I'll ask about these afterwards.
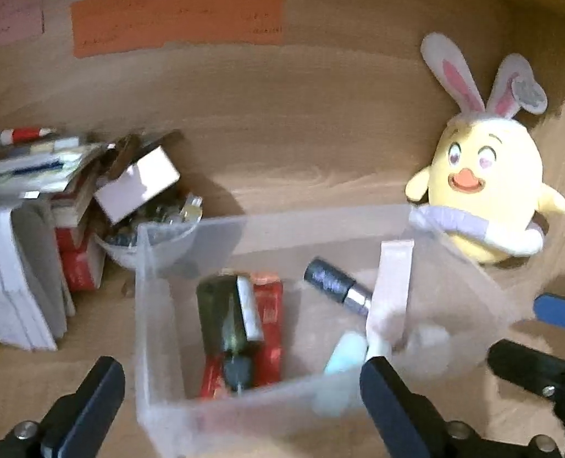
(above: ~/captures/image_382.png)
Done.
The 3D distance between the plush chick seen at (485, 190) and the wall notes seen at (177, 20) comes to 353 mm.
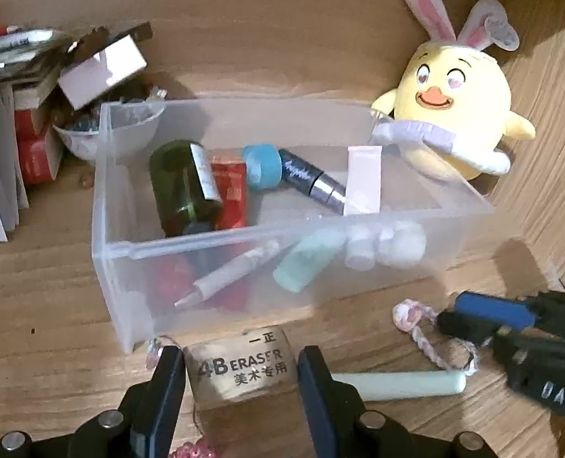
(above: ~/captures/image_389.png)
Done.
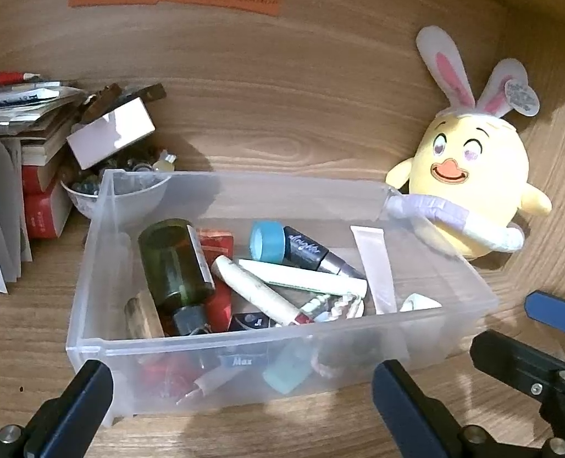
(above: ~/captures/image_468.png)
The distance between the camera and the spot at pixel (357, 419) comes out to 186 mm.
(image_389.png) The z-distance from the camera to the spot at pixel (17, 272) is 178 mm.
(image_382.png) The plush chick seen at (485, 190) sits 317 mm from the camera.
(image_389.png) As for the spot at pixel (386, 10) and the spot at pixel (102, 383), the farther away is the spot at pixel (386, 10).
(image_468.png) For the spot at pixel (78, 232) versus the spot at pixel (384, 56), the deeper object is the spot at pixel (384, 56).
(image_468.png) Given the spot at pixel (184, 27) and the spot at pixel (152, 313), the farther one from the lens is the spot at pixel (184, 27).
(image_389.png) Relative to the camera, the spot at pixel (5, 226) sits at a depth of 196 mm.
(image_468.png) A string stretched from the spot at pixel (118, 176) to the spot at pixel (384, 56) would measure 319 mm.
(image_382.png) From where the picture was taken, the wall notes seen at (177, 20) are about 271 mm away.
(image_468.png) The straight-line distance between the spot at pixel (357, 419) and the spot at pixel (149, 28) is 373 mm.
